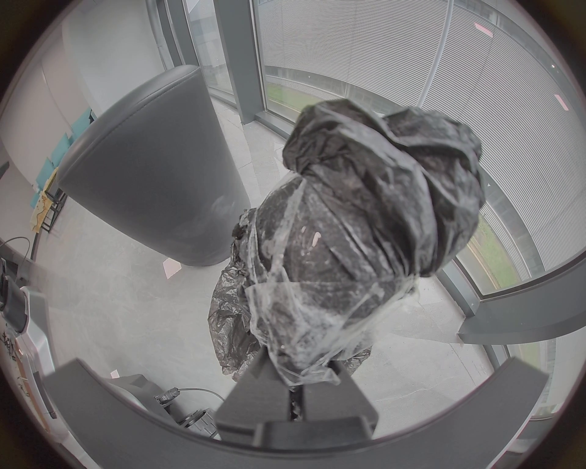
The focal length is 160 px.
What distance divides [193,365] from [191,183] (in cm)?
50.2

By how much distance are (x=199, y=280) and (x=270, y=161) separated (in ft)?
1.784

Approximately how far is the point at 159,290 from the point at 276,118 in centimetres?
96.2

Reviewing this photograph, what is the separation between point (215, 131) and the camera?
0.215 meters

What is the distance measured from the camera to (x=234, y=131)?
2.592 ft

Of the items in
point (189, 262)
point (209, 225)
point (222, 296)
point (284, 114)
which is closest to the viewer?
point (222, 296)

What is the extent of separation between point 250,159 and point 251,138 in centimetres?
18.3

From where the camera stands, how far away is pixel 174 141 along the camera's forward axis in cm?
15.6

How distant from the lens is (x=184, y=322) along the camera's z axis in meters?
0.397

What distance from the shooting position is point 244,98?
2.254ft

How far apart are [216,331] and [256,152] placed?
2.387 ft

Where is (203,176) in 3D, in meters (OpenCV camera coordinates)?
(-0.143, -0.095, 0.228)

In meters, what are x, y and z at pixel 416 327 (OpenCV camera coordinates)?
(0.379, 0.278, 0.365)

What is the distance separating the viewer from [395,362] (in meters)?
0.329

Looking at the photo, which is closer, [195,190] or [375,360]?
[195,190]

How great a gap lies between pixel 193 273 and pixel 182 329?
0.181 metres

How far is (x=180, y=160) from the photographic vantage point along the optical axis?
0.589ft

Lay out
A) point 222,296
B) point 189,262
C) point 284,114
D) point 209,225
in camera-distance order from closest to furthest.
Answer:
point 222,296, point 209,225, point 189,262, point 284,114

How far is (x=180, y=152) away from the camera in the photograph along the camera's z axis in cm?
17.2

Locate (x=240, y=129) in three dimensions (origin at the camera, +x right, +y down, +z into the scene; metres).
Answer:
(-0.302, -0.622, 0.797)

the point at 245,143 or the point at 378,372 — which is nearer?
the point at 378,372

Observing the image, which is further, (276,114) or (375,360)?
(276,114)

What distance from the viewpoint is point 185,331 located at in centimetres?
38.5
